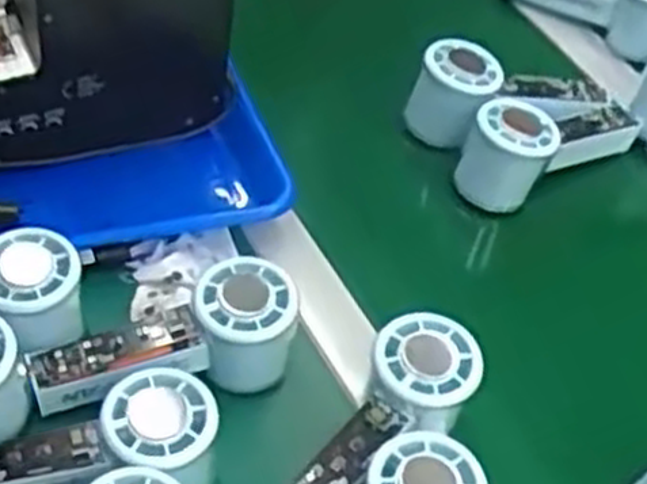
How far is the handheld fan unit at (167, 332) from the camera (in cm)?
56.8
